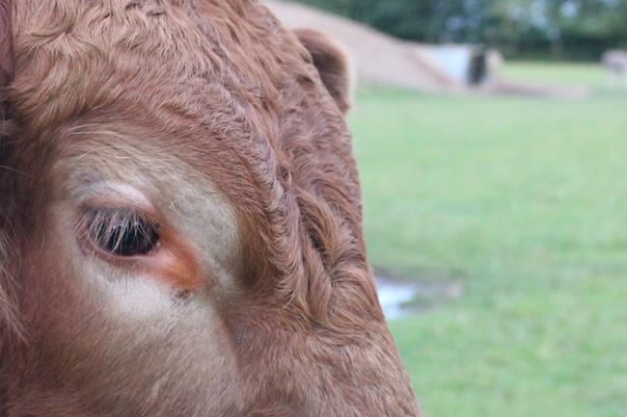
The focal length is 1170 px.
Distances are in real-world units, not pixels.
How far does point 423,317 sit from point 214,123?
6.96 meters

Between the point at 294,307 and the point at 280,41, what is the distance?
0.63 metres

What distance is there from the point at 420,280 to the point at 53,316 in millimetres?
8260

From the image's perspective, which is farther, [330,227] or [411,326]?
[411,326]

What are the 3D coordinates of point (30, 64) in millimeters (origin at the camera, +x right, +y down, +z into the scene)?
(-532, -273, 2177)

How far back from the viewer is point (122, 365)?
2.10 metres

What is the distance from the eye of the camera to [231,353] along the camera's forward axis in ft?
6.89

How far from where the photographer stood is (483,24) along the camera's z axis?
50454 millimetres

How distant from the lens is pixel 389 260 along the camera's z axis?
425 inches

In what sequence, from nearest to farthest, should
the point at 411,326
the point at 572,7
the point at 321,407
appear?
the point at 321,407
the point at 411,326
the point at 572,7

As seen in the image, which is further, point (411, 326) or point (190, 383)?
point (411, 326)

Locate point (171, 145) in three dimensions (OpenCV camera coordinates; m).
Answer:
(-0.26, -0.11, 2.10)

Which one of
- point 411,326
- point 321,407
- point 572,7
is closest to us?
point 321,407

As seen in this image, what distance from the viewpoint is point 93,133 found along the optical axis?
6.96 ft

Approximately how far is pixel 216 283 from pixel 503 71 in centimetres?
4887

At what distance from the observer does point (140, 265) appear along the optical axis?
2108mm

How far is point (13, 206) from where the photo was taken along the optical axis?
2.16 metres

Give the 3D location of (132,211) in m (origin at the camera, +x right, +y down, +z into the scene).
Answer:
(-0.33, 0.01, 2.10)

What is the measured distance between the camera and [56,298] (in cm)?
214

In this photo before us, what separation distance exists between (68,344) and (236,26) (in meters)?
0.73

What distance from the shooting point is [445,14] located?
47.3 metres

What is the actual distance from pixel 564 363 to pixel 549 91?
29500 mm

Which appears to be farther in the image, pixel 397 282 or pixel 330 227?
pixel 397 282
